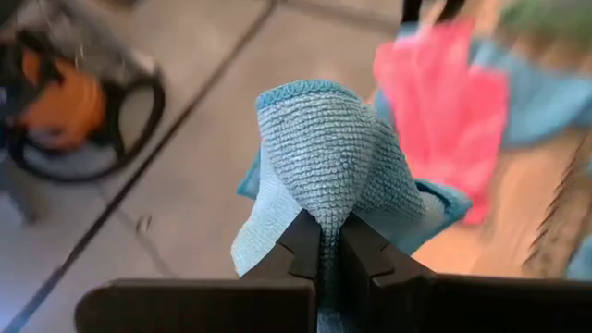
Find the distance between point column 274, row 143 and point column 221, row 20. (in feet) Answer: ~7.6 feet
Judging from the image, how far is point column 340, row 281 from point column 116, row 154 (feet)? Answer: ~7.0 feet
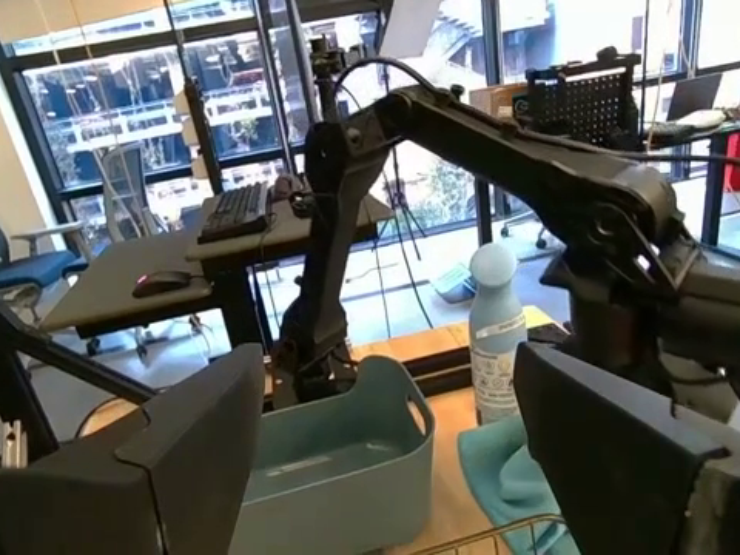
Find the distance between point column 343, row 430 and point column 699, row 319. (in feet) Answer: ~1.3 feet
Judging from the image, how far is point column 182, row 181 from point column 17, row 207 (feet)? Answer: ~3.4 feet
